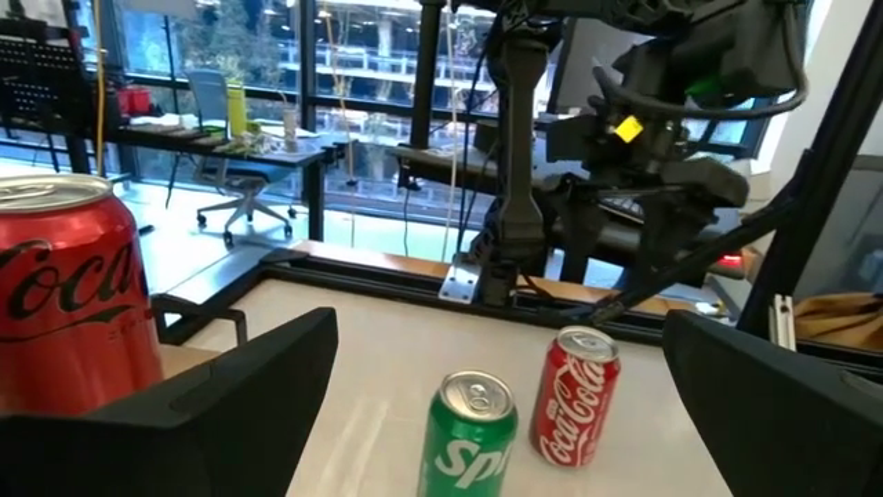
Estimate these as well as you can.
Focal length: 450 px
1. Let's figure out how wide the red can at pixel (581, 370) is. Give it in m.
0.060 m
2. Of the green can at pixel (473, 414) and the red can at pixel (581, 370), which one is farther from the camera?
the red can
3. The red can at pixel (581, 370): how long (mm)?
129 mm
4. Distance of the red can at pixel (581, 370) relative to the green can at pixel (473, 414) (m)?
0.121 m
